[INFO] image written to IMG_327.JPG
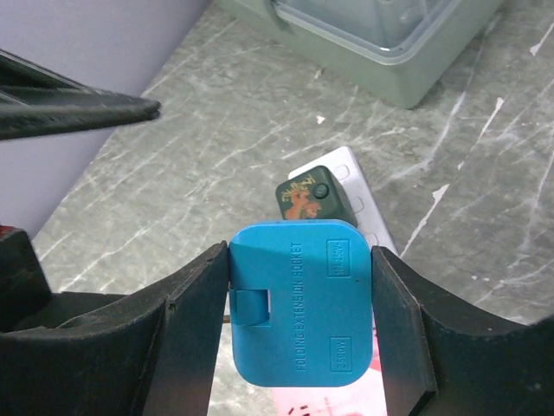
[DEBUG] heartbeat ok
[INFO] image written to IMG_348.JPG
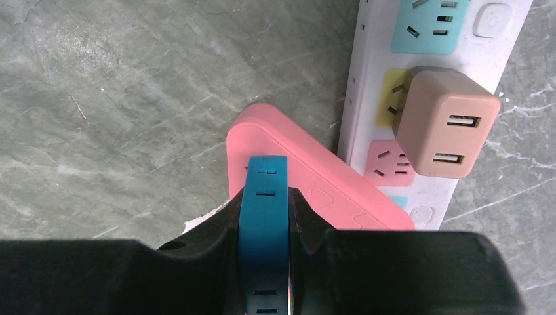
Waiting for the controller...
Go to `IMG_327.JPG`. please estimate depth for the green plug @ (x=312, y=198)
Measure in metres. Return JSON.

{"answer_m": 0.342}

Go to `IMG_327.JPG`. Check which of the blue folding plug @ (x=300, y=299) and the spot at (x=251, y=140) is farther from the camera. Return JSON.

{"answer": "spot at (x=251, y=140)"}

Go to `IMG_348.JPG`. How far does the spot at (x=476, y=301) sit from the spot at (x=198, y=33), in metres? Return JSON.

{"answer_m": 0.157}

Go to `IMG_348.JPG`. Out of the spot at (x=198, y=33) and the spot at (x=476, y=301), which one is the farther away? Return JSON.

{"answer": "spot at (x=198, y=33)"}

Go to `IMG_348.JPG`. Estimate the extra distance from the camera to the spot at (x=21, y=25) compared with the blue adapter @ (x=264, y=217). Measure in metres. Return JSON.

{"answer_m": 0.036}

